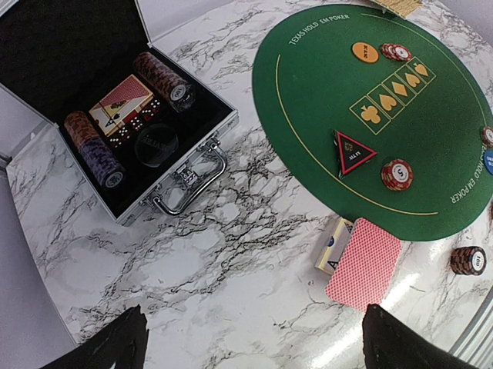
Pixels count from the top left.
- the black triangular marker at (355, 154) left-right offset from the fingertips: right: 134mm
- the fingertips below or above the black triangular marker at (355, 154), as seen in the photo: below
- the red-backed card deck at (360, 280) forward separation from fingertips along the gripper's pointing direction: 126mm
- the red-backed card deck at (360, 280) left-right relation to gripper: right
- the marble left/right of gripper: left
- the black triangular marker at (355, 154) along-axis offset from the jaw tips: 247mm
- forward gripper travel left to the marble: 160mm
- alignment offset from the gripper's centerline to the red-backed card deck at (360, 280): right: 116mm; down: 108mm
